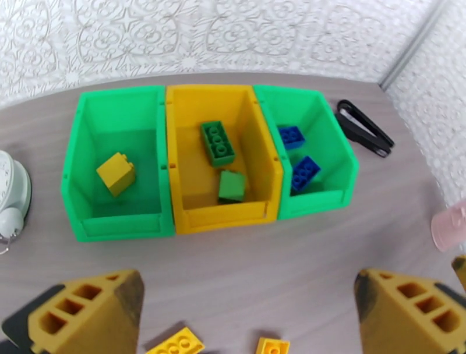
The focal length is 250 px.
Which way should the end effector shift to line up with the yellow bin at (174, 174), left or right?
left
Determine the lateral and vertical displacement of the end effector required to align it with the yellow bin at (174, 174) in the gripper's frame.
left by 7.0 centimetres and down by 2.8 centimetres
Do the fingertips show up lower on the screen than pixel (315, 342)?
no
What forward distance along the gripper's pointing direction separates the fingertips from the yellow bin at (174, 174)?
14.6 centimetres
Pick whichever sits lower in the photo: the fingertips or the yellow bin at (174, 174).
the fingertips
